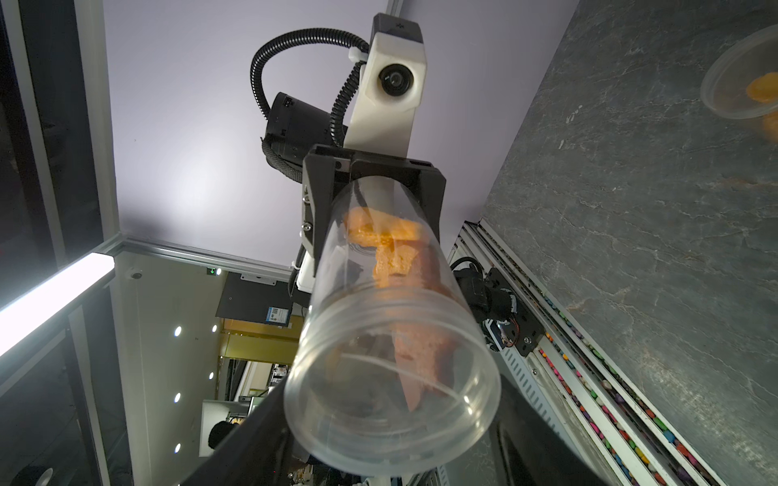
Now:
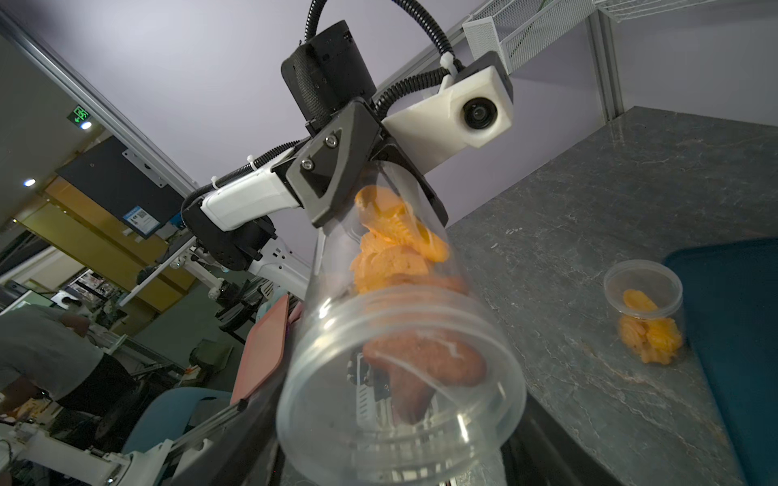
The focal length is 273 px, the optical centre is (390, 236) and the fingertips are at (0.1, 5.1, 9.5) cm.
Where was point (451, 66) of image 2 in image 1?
[363, 55]
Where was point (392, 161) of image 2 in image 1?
[365, 176]
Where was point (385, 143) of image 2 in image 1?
[352, 162]
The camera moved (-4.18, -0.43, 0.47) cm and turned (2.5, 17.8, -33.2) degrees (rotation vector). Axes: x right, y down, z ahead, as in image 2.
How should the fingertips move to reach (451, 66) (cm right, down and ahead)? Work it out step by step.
In image 1: (363, 55)
Lens distortion: small, but non-square pixels can throw off triangulation
Depth ~ 18.9 cm
Right of the camera ~ 4.2 cm
Down from the camera ~ -11.0 cm
Offset = (right, down, depth) - fingertips = (4.2, -11.0, 18.9) - (0.1, 5.1, 9.5) = (4.1, -16.1, 9.4) cm
Between the fingers? no
